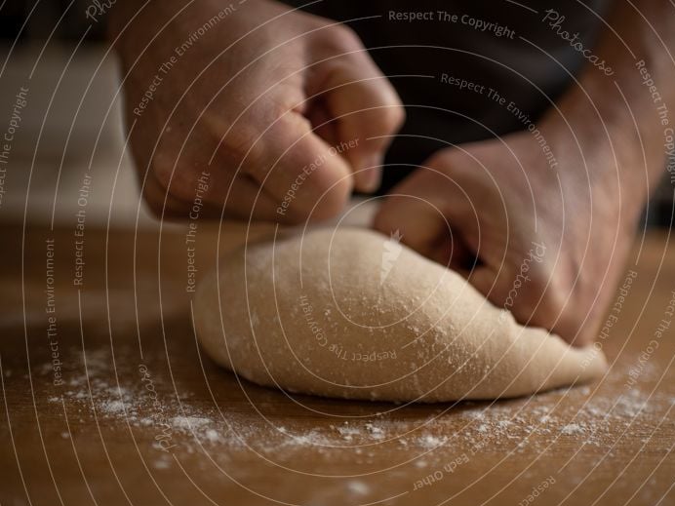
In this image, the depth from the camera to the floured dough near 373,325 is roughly 0.453 m.
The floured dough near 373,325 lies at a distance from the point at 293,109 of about 0.114 m.
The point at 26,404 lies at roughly 0.447 m from the camera.
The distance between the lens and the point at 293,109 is 0.461 m.
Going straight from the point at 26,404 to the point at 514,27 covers 0.413 m.
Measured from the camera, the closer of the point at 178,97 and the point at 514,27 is the point at 178,97.
